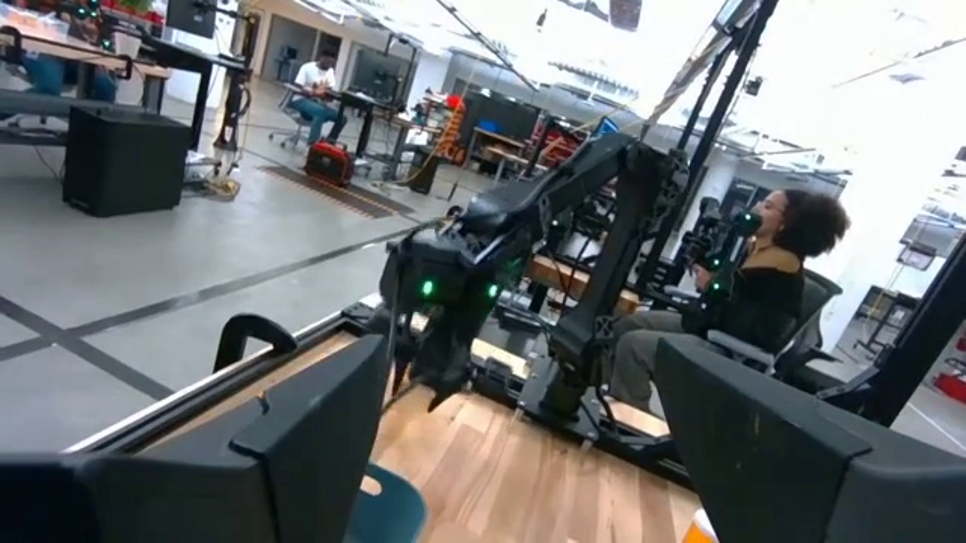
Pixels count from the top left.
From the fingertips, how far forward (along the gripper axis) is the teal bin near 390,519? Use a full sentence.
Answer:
The approach-axis offset between the TCP and the teal bin near 390,519 is 9.1 in.
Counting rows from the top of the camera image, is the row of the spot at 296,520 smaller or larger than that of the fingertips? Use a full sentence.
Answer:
The row number is larger for the spot at 296,520.
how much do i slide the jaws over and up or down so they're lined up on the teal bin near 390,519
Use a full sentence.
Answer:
The end effector points straight at the teal bin near 390,519 after shifting 3.8 in left and 11.5 in down.
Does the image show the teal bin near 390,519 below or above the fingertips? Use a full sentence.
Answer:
The teal bin near 390,519 appears below the fingertips in the image.
